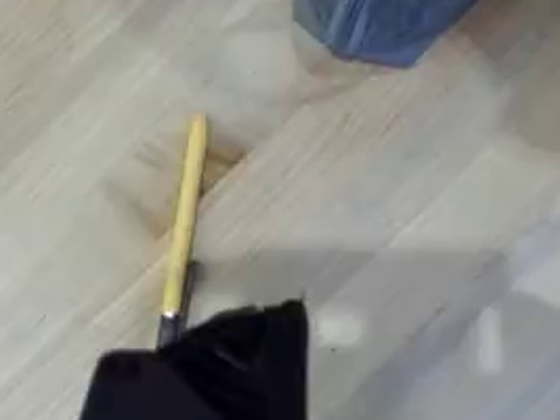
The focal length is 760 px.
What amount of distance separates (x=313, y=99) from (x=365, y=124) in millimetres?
33

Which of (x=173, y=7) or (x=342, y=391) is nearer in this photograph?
(x=342, y=391)

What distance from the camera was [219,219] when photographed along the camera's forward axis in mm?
434

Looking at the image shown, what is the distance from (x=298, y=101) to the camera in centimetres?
44.1

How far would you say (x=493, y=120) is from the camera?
17.09 inches

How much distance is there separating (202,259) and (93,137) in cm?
9.4

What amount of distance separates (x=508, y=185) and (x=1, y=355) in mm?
301

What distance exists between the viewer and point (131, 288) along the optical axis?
1.416 feet

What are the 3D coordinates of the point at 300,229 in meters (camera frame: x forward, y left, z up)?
(0.431, -0.012, -0.012)

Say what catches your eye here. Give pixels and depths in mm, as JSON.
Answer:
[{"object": "yellow pen", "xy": [183, 215], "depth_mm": 428}]

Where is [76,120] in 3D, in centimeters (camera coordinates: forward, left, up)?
(44.6, 11.6, 5.0)

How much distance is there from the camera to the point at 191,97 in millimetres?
445

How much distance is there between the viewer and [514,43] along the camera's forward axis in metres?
0.44

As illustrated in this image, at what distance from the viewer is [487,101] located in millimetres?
436

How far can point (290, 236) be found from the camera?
431mm

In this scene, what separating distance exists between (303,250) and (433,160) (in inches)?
3.53

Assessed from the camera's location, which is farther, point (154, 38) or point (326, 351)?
point (154, 38)
